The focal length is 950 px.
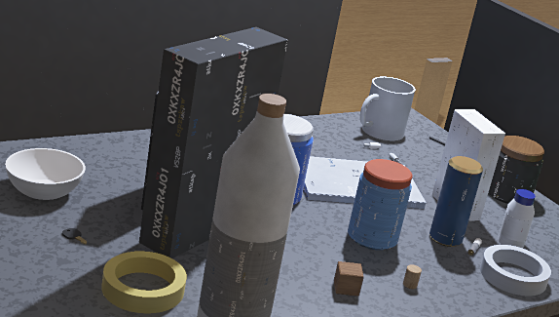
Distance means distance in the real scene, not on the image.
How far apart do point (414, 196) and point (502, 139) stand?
17.6 centimetres

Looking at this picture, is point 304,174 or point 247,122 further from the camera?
point 304,174

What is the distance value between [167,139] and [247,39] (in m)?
0.179

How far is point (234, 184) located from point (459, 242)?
53.4cm

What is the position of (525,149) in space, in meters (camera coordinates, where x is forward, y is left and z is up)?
(1.603, -0.419, 0.015)

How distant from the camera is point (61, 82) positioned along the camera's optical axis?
1.883m

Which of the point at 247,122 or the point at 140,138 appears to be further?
the point at 140,138

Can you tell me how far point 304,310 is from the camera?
1.237m

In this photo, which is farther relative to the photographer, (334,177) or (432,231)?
(334,177)

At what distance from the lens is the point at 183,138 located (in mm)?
1218

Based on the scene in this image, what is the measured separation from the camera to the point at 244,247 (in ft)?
3.501

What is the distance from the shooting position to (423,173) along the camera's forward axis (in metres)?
1.686

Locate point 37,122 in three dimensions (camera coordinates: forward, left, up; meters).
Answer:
(1.895, 0.478, 0.071)

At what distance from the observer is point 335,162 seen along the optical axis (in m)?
1.635

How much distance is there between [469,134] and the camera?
4.937 ft

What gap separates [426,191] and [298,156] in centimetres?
29.1

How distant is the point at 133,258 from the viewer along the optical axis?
124.0 centimetres
